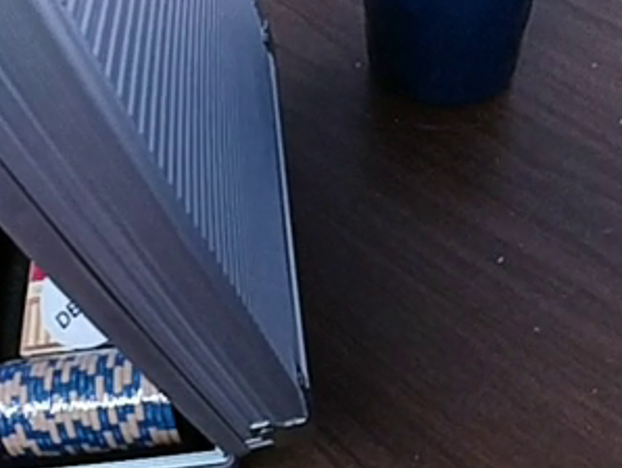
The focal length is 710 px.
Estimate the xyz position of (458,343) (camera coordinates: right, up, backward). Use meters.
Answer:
(0.061, -0.045, -0.286)

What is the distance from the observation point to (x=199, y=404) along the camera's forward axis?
0.194 m

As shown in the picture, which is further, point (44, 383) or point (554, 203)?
point (554, 203)

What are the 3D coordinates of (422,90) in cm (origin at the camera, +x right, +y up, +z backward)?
(5.7, 7.5, -36.3)

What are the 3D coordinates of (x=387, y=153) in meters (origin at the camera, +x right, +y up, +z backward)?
(0.038, 0.040, -0.352)

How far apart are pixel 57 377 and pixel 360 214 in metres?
0.157

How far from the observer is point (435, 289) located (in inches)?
11.93

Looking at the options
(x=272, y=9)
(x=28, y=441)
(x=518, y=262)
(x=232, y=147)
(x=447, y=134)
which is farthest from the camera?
(x=272, y=9)

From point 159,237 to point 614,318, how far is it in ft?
0.731

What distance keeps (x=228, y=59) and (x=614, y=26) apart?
28.9 centimetres

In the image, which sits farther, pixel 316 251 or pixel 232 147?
pixel 316 251

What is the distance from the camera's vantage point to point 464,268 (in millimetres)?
308

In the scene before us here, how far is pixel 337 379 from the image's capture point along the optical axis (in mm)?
281

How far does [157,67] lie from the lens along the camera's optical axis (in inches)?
5.85

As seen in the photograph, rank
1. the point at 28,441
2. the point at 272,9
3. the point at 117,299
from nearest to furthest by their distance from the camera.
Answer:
the point at 117,299, the point at 28,441, the point at 272,9

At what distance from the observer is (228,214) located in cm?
18.4

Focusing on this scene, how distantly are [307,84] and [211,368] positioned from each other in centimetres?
23.8

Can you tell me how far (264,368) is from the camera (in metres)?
0.192

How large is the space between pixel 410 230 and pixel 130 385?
148 mm

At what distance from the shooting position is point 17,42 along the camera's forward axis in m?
0.096

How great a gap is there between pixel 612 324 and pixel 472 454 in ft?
0.287

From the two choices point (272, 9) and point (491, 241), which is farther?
point (272, 9)

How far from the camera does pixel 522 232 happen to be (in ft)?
1.042
